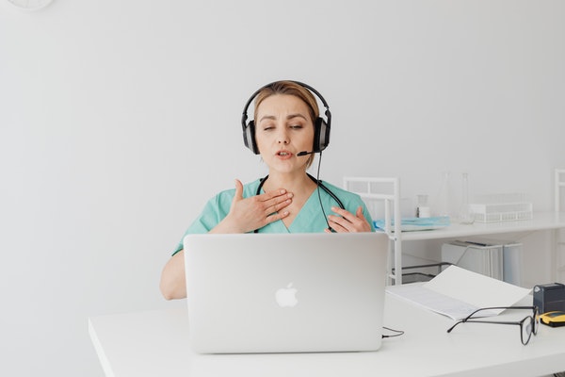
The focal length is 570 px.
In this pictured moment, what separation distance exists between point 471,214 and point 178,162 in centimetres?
151

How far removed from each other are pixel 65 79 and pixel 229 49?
0.73 meters

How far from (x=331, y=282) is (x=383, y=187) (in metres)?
1.98

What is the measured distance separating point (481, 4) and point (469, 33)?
191 millimetres

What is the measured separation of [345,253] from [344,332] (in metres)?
0.15

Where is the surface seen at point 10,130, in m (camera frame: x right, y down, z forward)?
(-1.08, -0.23, 2.27)

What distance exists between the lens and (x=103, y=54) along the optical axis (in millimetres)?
2410

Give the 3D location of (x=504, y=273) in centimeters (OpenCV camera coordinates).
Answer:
(110, 42, 285)

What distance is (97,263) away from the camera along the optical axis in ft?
7.99

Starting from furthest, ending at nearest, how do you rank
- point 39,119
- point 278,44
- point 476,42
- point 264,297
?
1. point 476,42
2. point 278,44
3. point 39,119
4. point 264,297

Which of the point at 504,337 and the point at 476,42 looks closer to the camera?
the point at 504,337

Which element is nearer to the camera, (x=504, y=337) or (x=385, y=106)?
(x=504, y=337)

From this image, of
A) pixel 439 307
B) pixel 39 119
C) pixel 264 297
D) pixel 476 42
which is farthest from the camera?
pixel 476 42

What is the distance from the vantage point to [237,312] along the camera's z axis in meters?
1.04

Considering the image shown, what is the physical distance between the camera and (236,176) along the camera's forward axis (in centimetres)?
268

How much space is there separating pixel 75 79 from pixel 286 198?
1281 mm

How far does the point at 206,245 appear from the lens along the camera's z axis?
103cm

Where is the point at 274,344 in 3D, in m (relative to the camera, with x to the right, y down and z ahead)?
(-0.01, 0.29, 1.06)

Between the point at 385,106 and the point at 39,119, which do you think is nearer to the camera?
the point at 39,119

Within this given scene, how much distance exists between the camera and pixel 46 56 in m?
2.32

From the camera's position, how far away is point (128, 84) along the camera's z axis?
8.06 feet

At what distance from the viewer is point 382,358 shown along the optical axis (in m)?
1.08

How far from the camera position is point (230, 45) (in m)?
2.64
